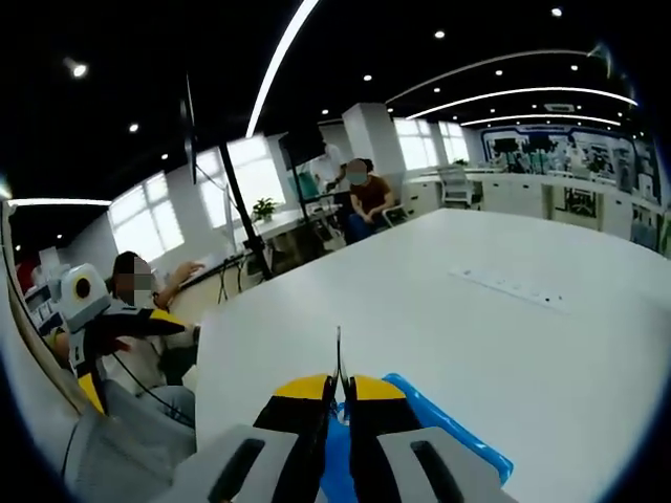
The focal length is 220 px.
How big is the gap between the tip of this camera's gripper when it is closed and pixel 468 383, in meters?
0.191

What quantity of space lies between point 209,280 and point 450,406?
4.426 meters

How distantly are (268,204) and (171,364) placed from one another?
2.586 meters

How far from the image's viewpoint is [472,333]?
278 mm

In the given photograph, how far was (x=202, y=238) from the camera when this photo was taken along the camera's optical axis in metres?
3.539

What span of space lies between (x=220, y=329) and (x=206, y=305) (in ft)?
8.840

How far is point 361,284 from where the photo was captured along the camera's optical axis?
52.0 centimetres

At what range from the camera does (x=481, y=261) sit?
455 mm

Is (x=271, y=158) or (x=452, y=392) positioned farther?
(x=271, y=158)

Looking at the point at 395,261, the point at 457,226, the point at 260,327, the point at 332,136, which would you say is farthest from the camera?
the point at 332,136

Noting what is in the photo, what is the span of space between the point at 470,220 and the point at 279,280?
0.752 metres

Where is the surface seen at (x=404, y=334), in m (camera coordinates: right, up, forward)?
(0.103, -0.105, 0.327)

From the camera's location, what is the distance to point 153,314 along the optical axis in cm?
18.3

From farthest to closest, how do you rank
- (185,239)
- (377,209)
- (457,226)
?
(185,239) → (377,209) → (457,226)

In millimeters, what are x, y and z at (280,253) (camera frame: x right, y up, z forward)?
(-720, 187, 2666)

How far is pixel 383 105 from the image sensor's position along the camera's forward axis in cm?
333.6

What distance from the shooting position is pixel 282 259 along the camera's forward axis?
2589mm

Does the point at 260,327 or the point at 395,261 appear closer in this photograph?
the point at 260,327

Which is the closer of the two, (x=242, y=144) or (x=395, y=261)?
(x=395, y=261)

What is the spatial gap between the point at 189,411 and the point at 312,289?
648 mm

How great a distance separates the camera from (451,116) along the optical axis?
4550 mm

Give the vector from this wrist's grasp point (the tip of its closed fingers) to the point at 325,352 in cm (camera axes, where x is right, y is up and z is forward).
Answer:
(-2.5, -7.4, 21.2)

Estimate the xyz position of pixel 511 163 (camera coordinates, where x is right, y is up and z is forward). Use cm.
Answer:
(391.2, 236.9, 344.2)

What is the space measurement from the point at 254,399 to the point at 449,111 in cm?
656.3

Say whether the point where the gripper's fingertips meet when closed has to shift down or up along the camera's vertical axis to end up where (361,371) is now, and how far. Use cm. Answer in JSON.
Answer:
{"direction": "down", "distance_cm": 8.2}

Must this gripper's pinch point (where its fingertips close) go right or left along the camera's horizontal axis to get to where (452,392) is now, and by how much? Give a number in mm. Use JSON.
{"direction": "right", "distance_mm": 131}

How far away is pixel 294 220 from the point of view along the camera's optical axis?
2103mm
